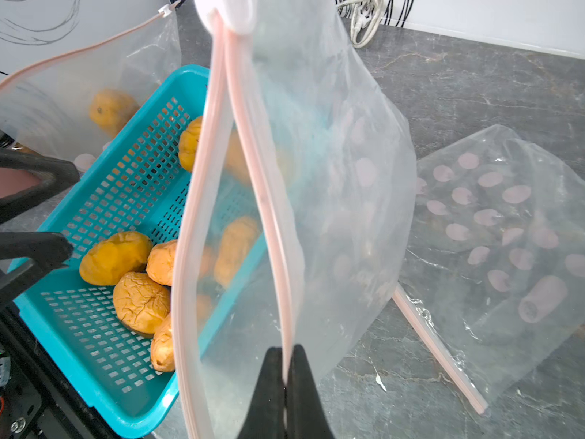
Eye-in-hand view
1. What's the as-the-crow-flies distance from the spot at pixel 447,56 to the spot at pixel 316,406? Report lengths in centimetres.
52.8 centimetres
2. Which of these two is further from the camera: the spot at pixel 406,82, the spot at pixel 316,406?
the spot at pixel 406,82
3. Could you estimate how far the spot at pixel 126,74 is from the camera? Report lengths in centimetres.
33.3 centimetres
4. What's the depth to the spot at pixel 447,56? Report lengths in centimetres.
42.0 centimetres
